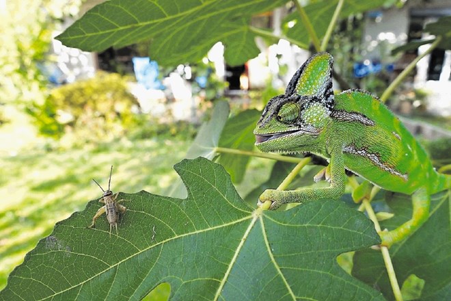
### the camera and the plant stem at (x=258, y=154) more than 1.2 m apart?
No

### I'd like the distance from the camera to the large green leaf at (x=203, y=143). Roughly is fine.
0.61 m

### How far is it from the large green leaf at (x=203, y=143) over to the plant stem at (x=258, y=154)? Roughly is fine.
0.09 m

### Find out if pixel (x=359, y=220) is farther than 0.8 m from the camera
No

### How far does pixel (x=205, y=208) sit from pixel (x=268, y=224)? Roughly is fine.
0.05 m

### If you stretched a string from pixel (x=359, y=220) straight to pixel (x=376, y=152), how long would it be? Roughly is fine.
0.08 m

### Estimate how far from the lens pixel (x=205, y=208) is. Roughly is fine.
0.46 m

